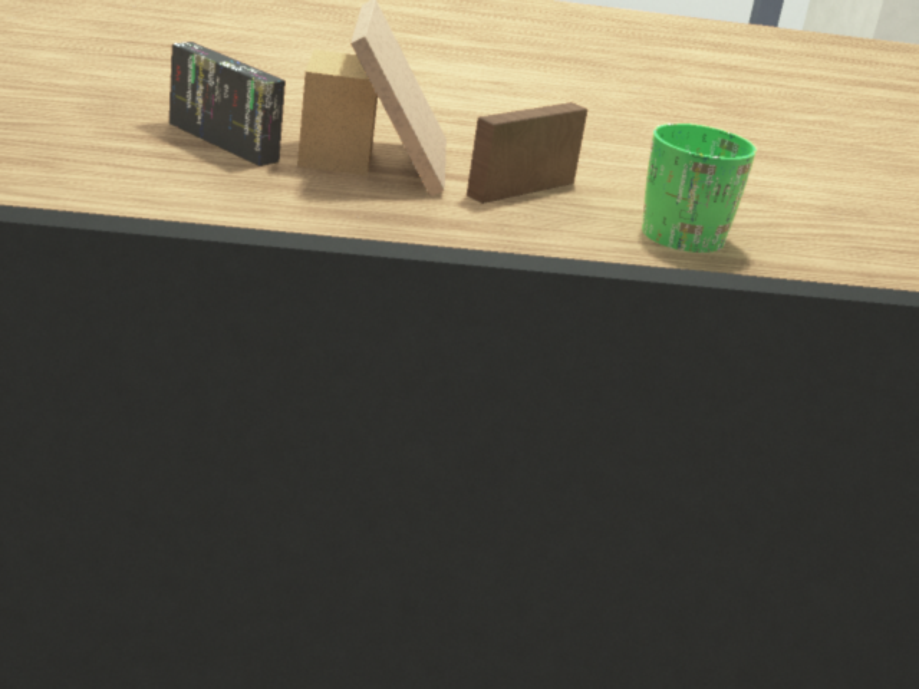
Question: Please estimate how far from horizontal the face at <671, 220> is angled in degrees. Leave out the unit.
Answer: 84

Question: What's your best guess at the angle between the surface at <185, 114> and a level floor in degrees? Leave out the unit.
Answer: 90

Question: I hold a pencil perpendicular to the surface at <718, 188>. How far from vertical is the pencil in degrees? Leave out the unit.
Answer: 86

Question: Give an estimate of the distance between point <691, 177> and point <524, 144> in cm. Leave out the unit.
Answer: 15.2

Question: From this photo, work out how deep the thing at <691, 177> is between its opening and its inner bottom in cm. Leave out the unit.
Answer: 7.6

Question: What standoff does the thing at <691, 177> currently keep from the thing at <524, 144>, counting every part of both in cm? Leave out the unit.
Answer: 8.5

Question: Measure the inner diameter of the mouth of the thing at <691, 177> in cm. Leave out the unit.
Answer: 8.0

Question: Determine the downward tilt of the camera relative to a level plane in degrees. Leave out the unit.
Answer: 27

